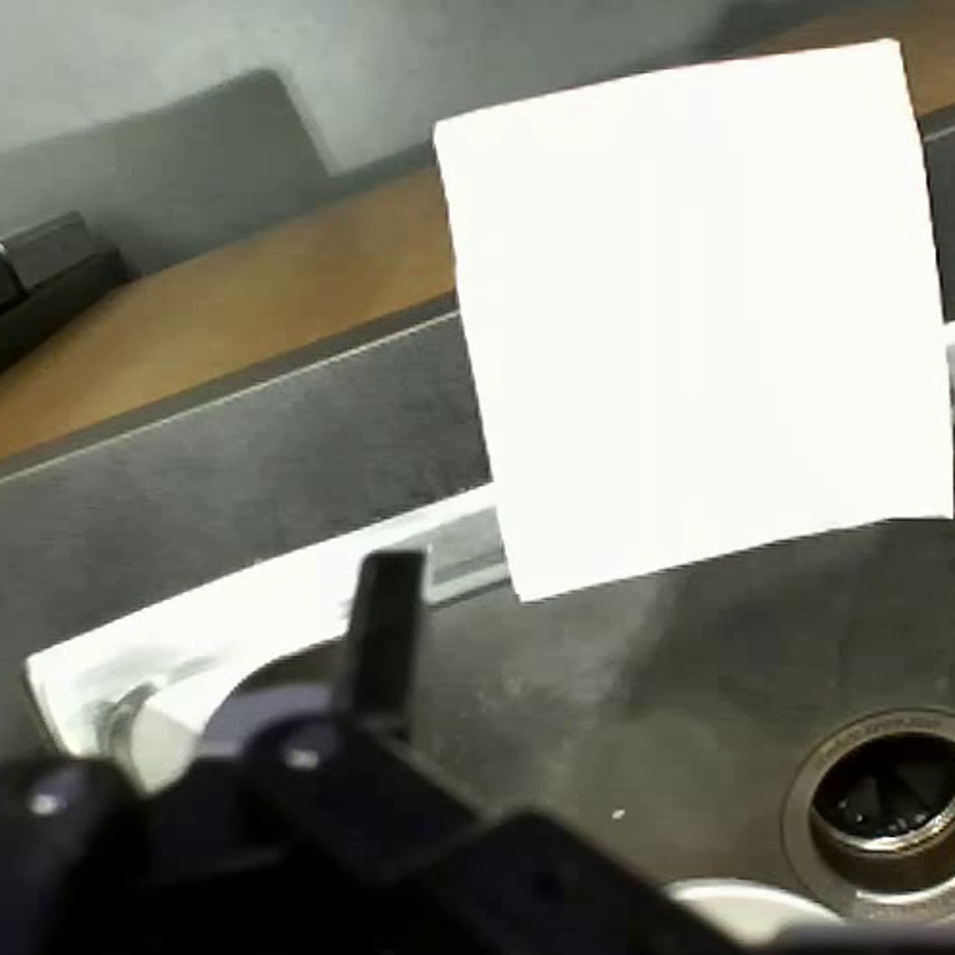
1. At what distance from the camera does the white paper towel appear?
42.5 centimetres
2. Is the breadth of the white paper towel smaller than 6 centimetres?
nope
